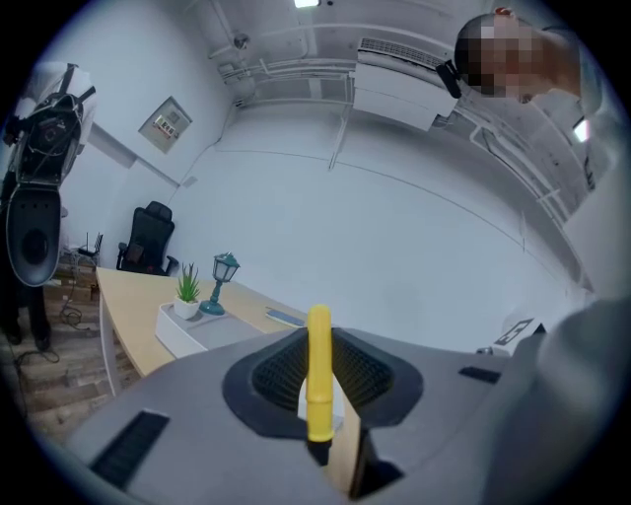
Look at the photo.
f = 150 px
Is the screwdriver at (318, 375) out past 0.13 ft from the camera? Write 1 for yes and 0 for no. 1
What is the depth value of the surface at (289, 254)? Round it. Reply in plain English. The distance between the lens and the surface at (289, 254) is 4 ft.
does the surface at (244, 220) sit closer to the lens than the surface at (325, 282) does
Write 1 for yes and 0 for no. 0
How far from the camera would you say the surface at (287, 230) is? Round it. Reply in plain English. In camera coordinates, the surface at (287, 230) has a depth of 4 ft.
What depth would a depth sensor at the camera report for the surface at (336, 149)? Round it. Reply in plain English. The distance from the camera to the surface at (336, 149) is 4 ft.
